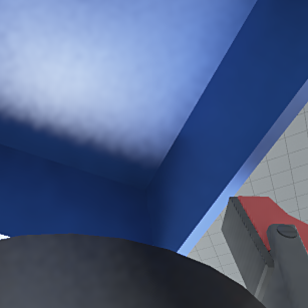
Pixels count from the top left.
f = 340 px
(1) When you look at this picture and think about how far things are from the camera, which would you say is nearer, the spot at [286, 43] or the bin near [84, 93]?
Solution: spot at [286, 43]
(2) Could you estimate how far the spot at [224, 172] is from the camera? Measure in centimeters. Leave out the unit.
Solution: 12.5
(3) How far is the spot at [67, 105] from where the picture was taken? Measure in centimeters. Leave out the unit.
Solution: 15.9
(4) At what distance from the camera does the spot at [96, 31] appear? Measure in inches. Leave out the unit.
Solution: 5.6
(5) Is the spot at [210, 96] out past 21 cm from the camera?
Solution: No
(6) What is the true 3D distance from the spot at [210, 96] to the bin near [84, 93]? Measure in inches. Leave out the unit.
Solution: 2.2
